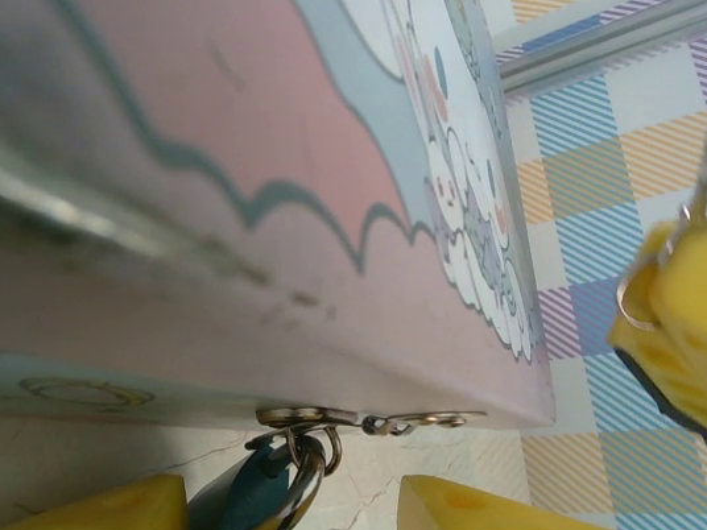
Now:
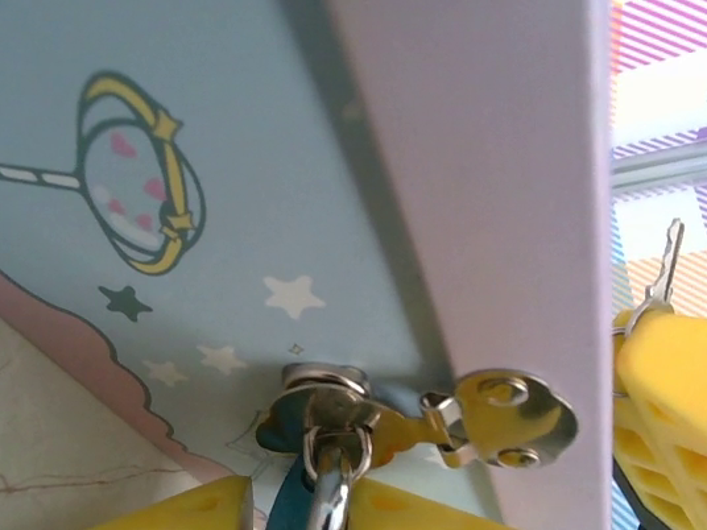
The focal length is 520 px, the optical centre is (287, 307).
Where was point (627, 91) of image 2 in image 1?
out of view
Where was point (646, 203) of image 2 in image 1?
[638, 69]
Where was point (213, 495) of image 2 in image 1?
on the gripper
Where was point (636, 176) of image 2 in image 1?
[626, 40]
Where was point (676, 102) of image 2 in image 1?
out of view
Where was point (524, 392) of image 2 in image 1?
moved
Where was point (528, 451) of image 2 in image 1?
moved
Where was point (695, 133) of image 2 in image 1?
out of view
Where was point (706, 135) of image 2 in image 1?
out of view
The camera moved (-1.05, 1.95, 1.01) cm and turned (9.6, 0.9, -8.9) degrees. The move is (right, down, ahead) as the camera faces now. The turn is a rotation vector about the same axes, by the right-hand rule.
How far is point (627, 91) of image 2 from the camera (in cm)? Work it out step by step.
Match in image 1: out of view, so can't triangulate
Estimated depth ~ 57.6 cm
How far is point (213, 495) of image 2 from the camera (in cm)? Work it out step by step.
Match in image 1: it moves with the camera, so can't triangulate
Estimated depth ~ 8.1 cm
